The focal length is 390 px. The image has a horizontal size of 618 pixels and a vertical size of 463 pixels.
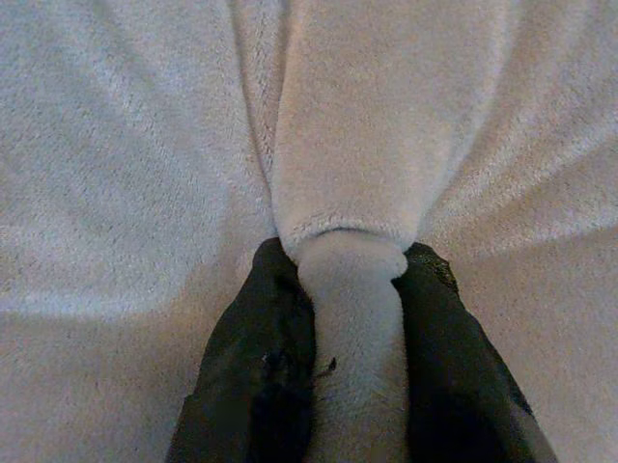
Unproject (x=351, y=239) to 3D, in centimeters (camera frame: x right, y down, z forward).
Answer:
(0.8, 0.2, 7.0)

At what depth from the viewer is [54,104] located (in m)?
0.079

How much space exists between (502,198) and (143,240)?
3.31 inches

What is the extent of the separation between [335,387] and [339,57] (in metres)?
0.060

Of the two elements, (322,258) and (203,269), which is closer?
(322,258)

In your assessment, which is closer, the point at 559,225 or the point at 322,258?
the point at 322,258

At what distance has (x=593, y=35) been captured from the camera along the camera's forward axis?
0.256 ft

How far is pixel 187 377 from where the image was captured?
8.5 centimetres

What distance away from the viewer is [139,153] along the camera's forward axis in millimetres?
84

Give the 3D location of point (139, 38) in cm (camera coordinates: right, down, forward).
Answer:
(-3.4, -3.7, 7.6)

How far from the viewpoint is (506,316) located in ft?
0.298

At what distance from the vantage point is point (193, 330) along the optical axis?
0.295ft

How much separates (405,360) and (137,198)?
0.215 ft

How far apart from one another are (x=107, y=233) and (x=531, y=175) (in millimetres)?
97

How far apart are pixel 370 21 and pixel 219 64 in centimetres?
3.1

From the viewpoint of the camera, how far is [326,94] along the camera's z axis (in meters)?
0.076

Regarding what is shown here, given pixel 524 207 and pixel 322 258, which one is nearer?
pixel 322 258

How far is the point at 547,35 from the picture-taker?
79mm

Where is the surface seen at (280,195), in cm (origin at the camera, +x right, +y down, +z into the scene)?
(-0.6, -0.6, 8.0)

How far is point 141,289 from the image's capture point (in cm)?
9.0
